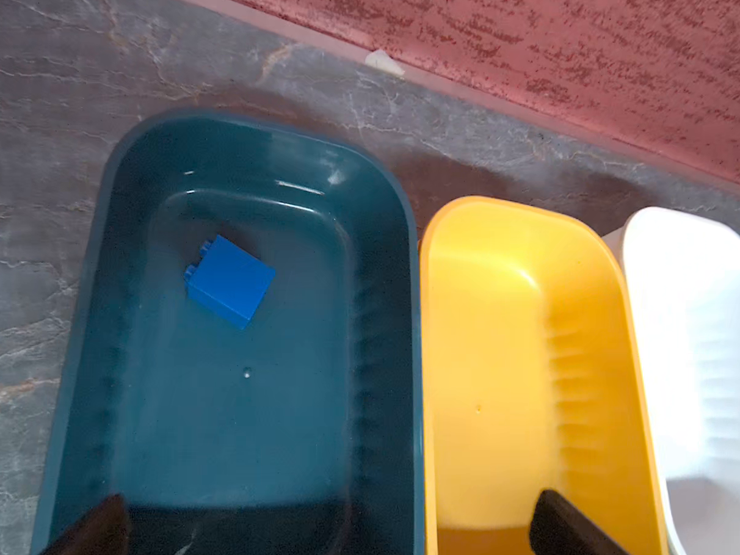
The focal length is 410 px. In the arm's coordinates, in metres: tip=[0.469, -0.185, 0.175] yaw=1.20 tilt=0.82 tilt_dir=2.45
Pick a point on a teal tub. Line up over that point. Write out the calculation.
Teal tub: at (404, 323)
Going straight down, the gripper lands at: (237, 458)
Offset right in the image ~ 0.080 m
Offset up in the image ~ 0.067 m
Image right, in the arm's axes = (cos(yaw), sin(yaw)) = (cos(1.20), sin(1.20)) = (0.362, 0.932)
Image up, in the arm's axes = (-sin(yaw), cos(yaw)) = (-0.932, 0.362)
Move = offset right * image right + offset up * image up = 0.080 * (0.362, 0.932) + 0.067 * (-0.932, 0.362) = (-0.033, 0.099) m
New position = tip + move = (0.469, -0.185) + (-0.033, 0.099) = (0.436, -0.086) m
Length of the move = sqrt((-0.033)**2 + 0.099**2) = 0.104 m
Already lined up (within 0.02 m)? 0.104 >= 0.02, so no
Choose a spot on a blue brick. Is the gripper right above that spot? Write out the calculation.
Blue brick: at (229, 280)
Going straight down, the gripper lands at: (237, 458)
Offset right in the image ~ -0.013 m
Offset up in the image ~ 0.089 m
Image right, in the arm's axes = (cos(yaw), sin(yaw)) = (cos(1.20), sin(1.20)) = (0.362, 0.932)
Image up, in the arm's axes = (-sin(yaw), cos(yaw)) = (-0.932, 0.362)
Move = offset right * image right + offset up * image up = -0.013 * (0.362, 0.932) + 0.089 * (-0.932, 0.362) = (-0.088, 0.020) m
New position = tip + move = (0.469, -0.185) + (-0.088, 0.020) = (0.381, -0.165) m
Length of the move = sqrt((-0.088)**2 + 0.020**2) = 0.090 m
Lined up (within 0.02 m)? 0.090 >= 0.02, so no
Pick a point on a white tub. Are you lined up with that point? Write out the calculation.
White tub: at (737, 362)
Going straight down, the gripper lands at: (237, 458)
Offset right in the image ~ 0.408 m
Offset up in the image ~ 0.057 m
Image right, in the arm's axes = (cos(yaw), sin(yaw)) = (cos(1.20), sin(1.20)) = (0.362, 0.932)
Image up, in the arm's axes = (-sin(yaw), cos(yaw)) = (-0.932, 0.362)
Move = offset right * image right + offset up * image up = 0.408 * (0.362, 0.932) + 0.057 * (-0.932, 0.362) = (0.095, 0.401) m
New position = tip + move = (0.469, -0.185) + (0.095, 0.401) = (0.564, 0.216) m
Length of the move = sqrt(0.095**2 + 0.401**2) = 0.412 m
Lined up (within 0.02 m)? 0.412 >= 0.02, so no
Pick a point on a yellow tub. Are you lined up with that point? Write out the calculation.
Yellow tub: at (508, 299)
Going straight down, the gripper lands at: (237, 458)
Offset right in the image ~ 0.207 m
Offset up in the image ~ 0.103 m
Image right, in the arm's axes = (cos(yaw), sin(yaw)) = (cos(1.20), sin(1.20)) = (0.362, 0.932)
Image up, in the arm's axes = (-sin(yaw), cos(yaw)) = (-0.932, 0.362)
Move = offset right * image right + offset up * image up = 0.207 * (0.362, 0.932) + 0.103 * (-0.932, 0.362) = (-0.021, 0.230) m
New position = tip + move = (0.469, -0.185) + (-0.021, 0.230) = (0.448, 0.045) m
Length of the move = sqrt((-0.021)**2 + 0.230**2) = 0.231 m
Lined up (within 0.02 m)? 0.231 >= 0.02, so no
